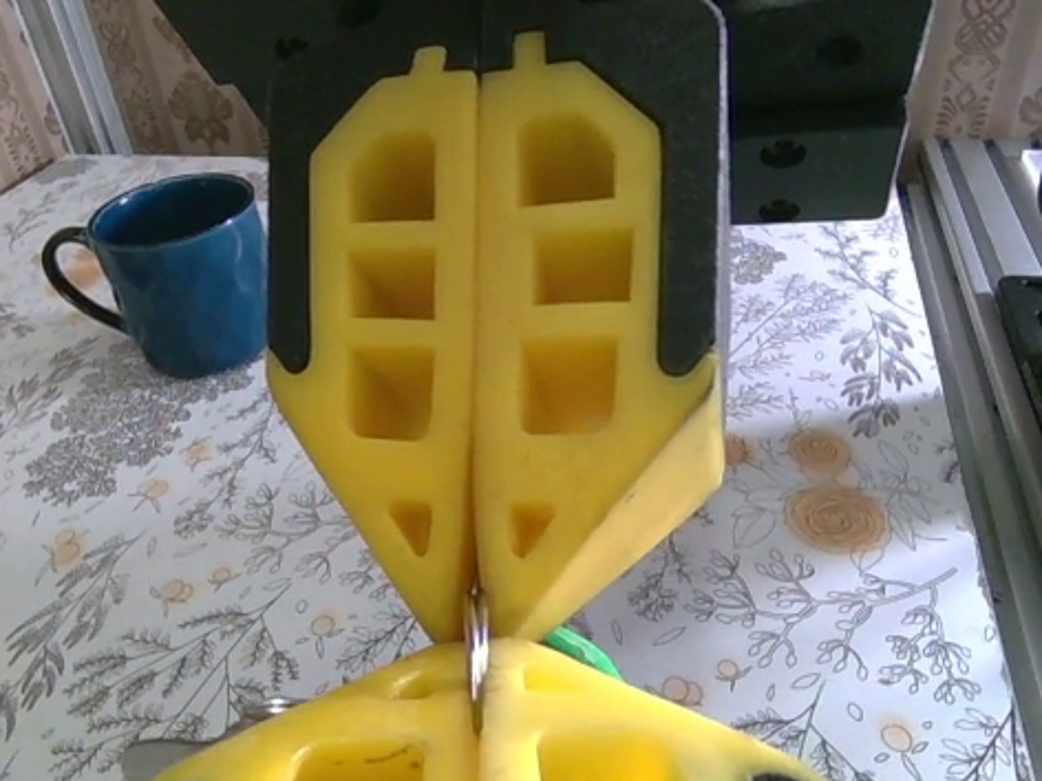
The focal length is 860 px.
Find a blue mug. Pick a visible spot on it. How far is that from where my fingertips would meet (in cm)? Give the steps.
Where the fingertips would meet: pixel (481, 684), depth ≈ 9.4 cm
Blue mug: pixel (179, 241), depth ≈ 42.1 cm
Forward = object depth - fingertip depth = 42.1 - 9.4 = 32.7 cm
Right of the fingertips ≈ -14.1 cm
Down from the fingertips ≈ -9.7 cm
Total distance = √(forward² + right² + down²) = √(32.7² + (-14.1)² + (-9.7)²) = 36.9 cm
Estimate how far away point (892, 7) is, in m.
0.11
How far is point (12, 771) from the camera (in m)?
0.29
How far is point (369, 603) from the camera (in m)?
0.34
